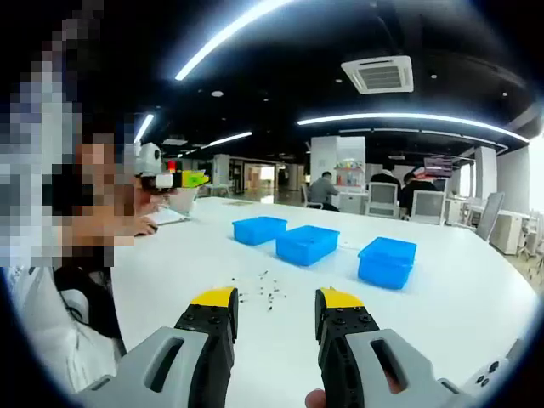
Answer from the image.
camera range to the surface at column 295, row 336 (cm) = 20
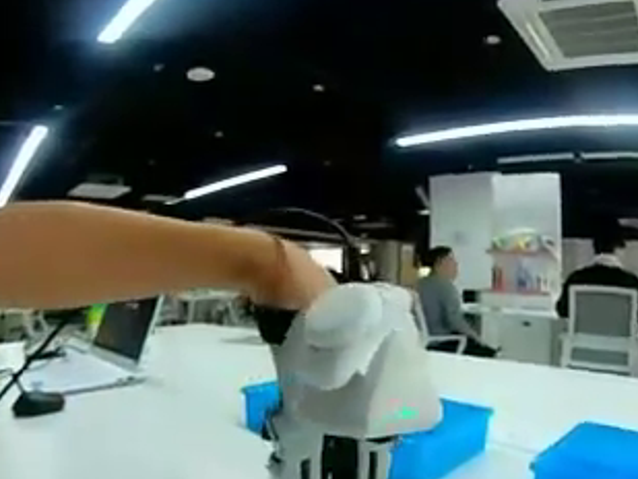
camera range to the surface at column 548, row 224 (cm) = 384
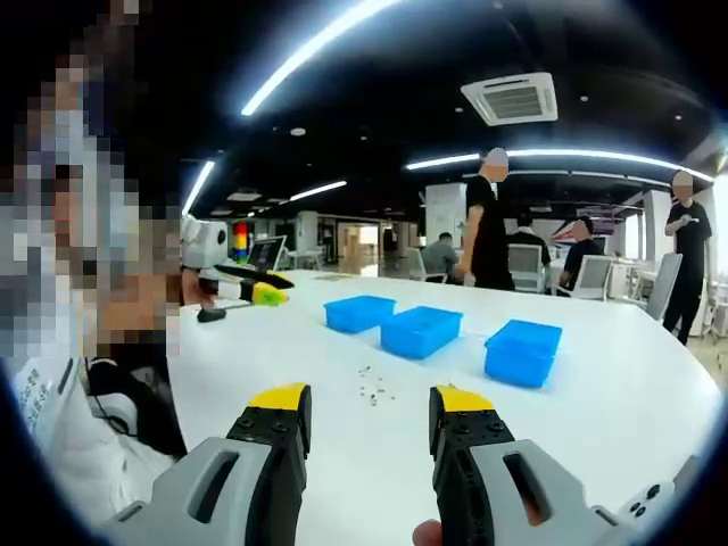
camera range to the surface at column 261, row 249 (cm) = 102
